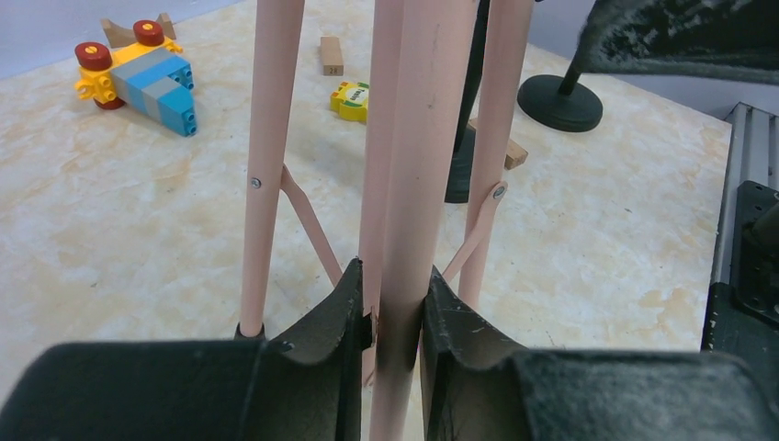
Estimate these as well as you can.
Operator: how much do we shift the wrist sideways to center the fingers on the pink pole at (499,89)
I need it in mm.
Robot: Right by 36 mm.
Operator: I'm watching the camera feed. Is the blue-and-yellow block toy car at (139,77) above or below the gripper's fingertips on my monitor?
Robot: Above.
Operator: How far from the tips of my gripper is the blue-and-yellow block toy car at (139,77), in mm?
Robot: 382 mm.
